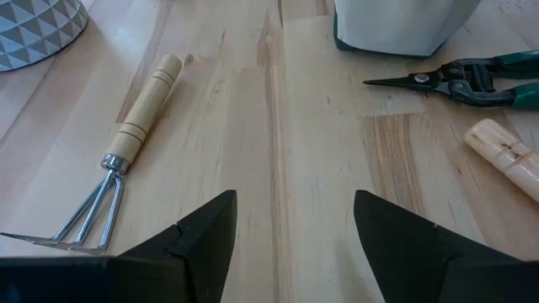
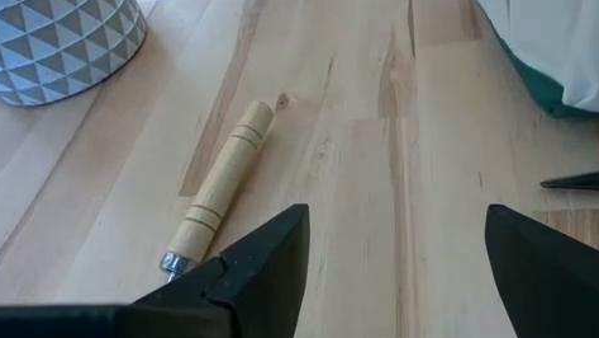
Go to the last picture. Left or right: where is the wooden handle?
Left.
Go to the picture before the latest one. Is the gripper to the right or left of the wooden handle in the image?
Left.
